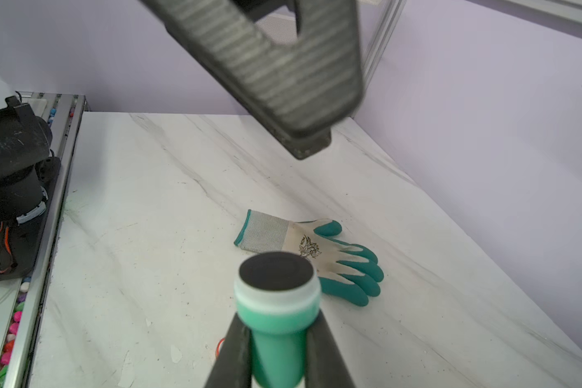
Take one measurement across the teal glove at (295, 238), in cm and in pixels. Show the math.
Actual size: about 22.0 cm
Edges: (247, 213), (378, 282)
Apparent size = sqrt((378 - 247)^2 + (282 - 213)^2) = 148 px
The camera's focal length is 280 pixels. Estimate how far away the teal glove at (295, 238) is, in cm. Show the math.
Depth = focal length * actual size / apparent size = 280 * 22.0 / 148 = 41.6 cm
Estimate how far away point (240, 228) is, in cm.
44.4
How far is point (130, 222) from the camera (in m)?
0.404
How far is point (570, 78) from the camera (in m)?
0.444
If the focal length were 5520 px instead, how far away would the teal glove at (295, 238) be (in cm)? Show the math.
Depth = focal length * actual size / apparent size = 5520 * 22.0 / 148 = 820.5 cm
